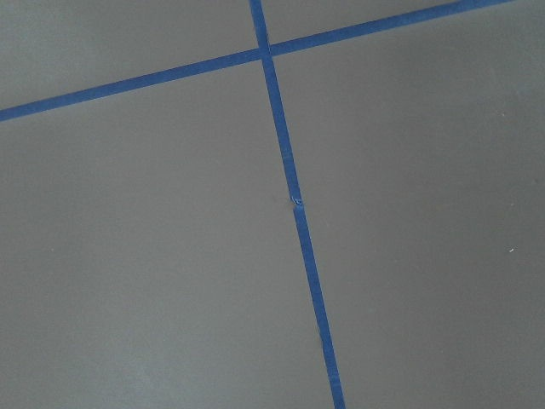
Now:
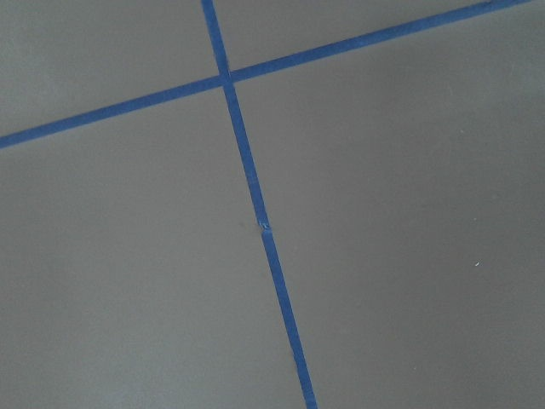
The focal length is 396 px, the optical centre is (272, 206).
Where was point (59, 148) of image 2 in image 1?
[94, 115]
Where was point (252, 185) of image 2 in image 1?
[286, 160]
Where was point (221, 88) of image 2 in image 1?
[260, 61]
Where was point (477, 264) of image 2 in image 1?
[508, 249]
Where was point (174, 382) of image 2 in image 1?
[199, 353]
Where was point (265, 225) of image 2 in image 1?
[297, 201]
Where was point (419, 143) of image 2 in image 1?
[457, 125]
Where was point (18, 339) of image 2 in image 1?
[45, 305]
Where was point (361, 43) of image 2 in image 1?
[404, 21]
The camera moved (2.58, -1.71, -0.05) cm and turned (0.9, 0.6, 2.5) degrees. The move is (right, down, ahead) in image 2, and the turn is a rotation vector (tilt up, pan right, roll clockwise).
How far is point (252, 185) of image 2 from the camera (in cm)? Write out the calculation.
Same point in image 1: (286, 160)
Lens distortion: small
With the camera's turn undone = (286, 160) rotated by (-0.9, -0.6, -2.5) degrees = (280, 166)
Shift in x = 280 - 252 = 28 px
Pixels from centre = 280 - 272 = 8 px
Depth = (focal length * move right - pixels from centre * move ahead) / shift = (396 * 2.58 - 8 * (-0.05)) / 28 = (1021.68 - (-0.4)) / 28 = 1022.08 / 28 = 36.5 cm
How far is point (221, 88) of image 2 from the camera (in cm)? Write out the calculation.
Same point in image 1: (260, 61)
Lens distortion: small
With the camera's turn undone = (260, 61) rotated by (-0.9, -0.6, -2.5) degrees = (250, 69)
Shift in x = 250 - 221 = 29 px
Pixels from centre = 250 - 272 = -22 px
Depth = (focal length * move right - pixels from centre * move ahead) / shift = (396 * 2.58 - (-22) * (-0.05)) / 29 = (1021.68 - 1.1) / 29 = 1020.58 / 29 = 35.2 cm
